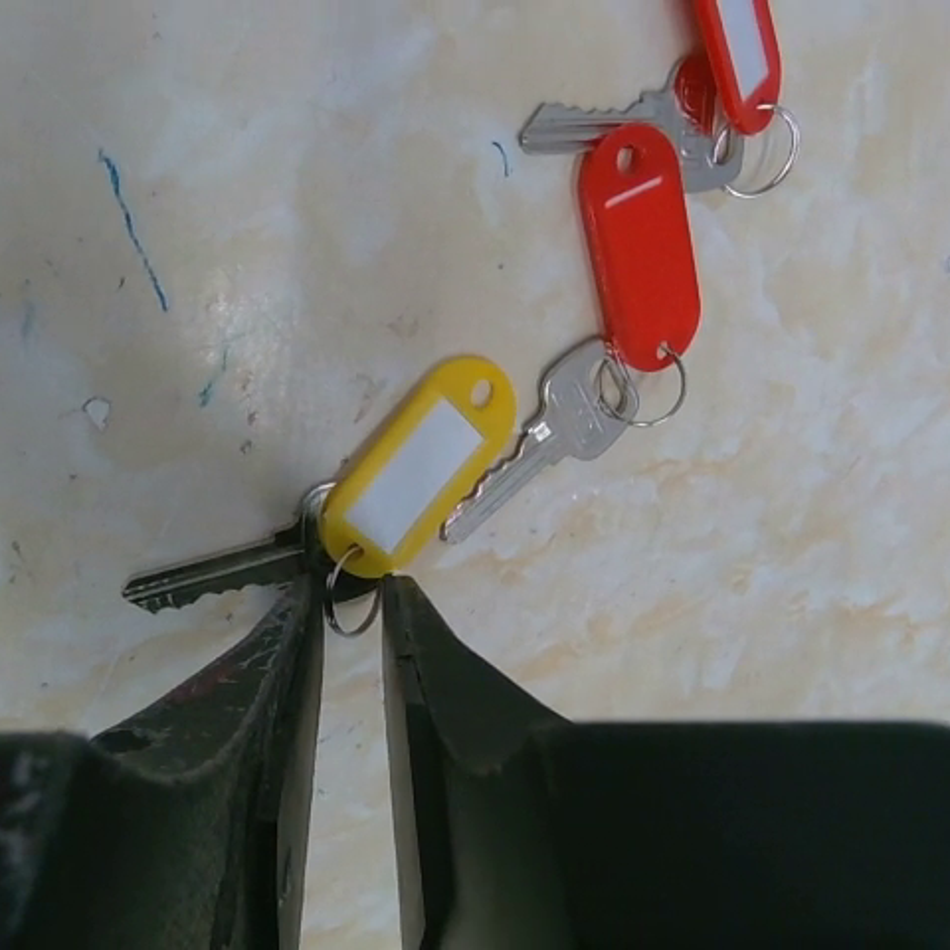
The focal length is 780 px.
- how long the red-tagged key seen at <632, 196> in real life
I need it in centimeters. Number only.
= 4.9
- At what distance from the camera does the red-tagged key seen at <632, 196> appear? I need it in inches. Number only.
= 5.8
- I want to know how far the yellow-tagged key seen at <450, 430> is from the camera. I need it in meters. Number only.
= 0.152
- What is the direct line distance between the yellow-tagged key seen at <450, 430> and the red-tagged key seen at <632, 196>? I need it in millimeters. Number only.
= 56
